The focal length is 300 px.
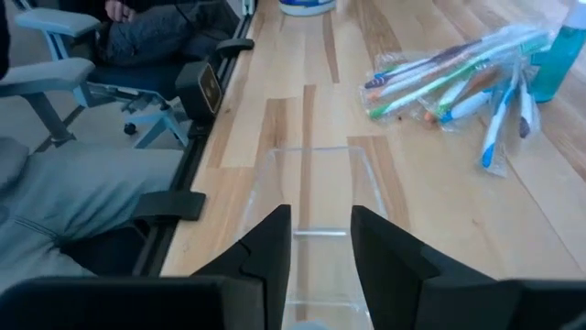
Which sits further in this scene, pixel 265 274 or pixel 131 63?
pixel 131 63

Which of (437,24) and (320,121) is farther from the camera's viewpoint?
(437,24)

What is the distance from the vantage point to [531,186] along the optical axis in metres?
0.231

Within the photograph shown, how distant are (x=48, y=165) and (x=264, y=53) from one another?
49.9 centimetres

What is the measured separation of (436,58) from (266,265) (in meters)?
0.337

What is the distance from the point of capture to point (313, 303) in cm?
18.5

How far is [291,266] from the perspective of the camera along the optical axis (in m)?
0.204

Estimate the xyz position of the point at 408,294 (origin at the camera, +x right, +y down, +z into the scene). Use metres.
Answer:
(0.025, 0.027, 0.063)

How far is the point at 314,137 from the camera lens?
11.71 inches

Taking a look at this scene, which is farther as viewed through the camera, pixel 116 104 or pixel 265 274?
pixel 116 104

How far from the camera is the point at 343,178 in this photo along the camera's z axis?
256 mm

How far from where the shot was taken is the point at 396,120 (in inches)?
11.93

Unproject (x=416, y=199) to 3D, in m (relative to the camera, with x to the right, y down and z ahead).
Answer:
(0.096, 0.025, 0.233)

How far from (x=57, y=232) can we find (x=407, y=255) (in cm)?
67.5

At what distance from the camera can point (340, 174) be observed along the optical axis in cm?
25.9

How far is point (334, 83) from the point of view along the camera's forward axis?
0.363 meters

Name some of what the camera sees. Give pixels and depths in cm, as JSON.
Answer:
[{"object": "chair", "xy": [55, 73], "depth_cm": 60.4}]

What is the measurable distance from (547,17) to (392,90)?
32.1 centimetres
